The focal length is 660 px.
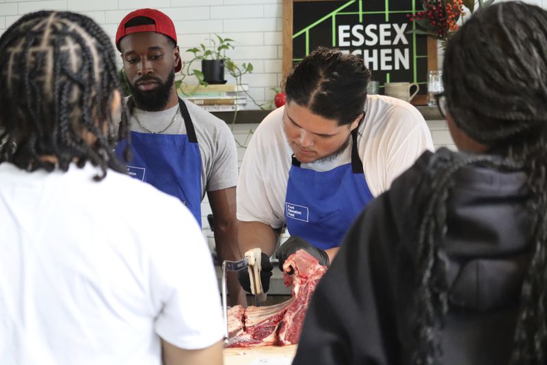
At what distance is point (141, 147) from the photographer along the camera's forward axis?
296 cm

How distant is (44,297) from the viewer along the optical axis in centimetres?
103

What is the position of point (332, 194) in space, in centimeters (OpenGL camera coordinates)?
(22, -4, -241)

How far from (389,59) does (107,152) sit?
3180 millimetres

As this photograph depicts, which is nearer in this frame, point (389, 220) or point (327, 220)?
point (389, 220)

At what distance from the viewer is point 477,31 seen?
1.01 metres

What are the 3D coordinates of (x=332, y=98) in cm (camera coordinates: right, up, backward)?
(19, 27, -213)

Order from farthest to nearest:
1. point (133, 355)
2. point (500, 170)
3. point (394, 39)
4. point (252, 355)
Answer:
point (394, 39)
point (252, 355)
point (133, 355)
point (500, 170)

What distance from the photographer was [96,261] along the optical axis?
102 cm

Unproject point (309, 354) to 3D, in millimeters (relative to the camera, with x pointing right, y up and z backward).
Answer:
(55, -264, -1018)

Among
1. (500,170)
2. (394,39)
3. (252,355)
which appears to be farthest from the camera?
(394,39)

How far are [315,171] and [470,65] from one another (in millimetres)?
1441

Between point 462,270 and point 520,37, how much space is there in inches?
14.1

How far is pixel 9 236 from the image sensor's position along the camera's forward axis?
3.41 feet

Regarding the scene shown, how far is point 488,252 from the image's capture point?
90 centimetres

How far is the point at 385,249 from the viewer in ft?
3.23

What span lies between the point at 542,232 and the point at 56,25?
0.80 m

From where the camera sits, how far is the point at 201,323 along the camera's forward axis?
109cm

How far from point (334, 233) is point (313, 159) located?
307mm

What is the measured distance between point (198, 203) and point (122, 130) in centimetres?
171

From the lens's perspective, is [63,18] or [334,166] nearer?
[63,18]

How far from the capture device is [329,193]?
2420 millimetres

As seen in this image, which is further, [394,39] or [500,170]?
[394,39]
